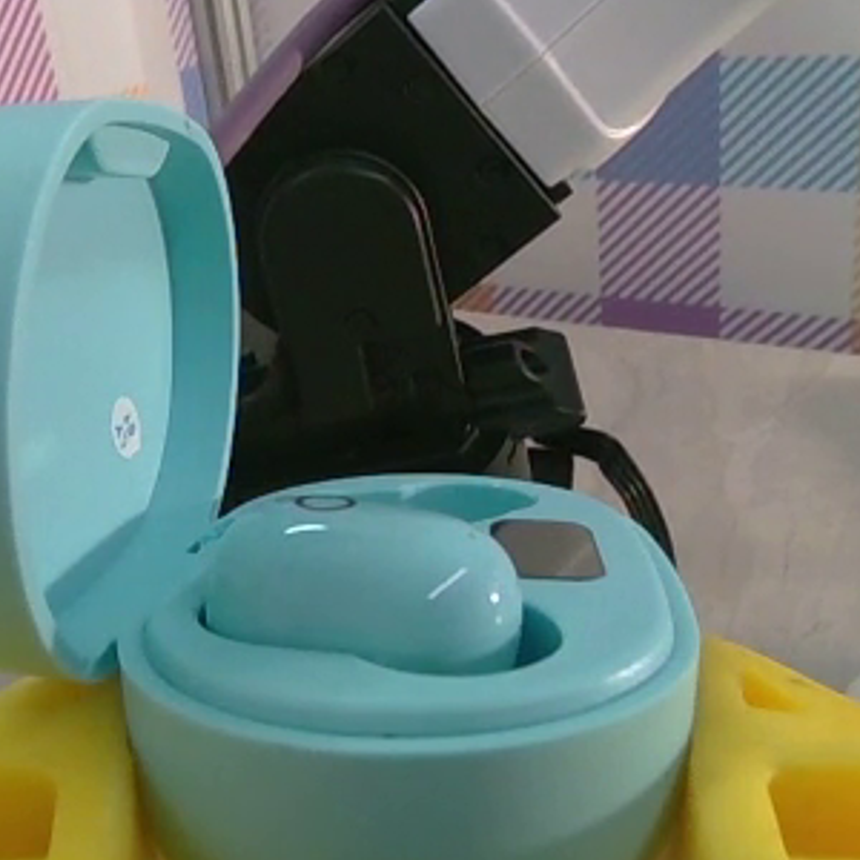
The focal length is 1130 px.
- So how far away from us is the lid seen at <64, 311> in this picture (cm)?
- 8.6cm
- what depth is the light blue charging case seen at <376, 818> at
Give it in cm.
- 5.9cm
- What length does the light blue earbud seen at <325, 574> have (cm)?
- 2.0cm
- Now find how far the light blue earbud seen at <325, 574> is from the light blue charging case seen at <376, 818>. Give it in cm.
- 1.4cm
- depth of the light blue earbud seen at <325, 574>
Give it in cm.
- 6.8cm
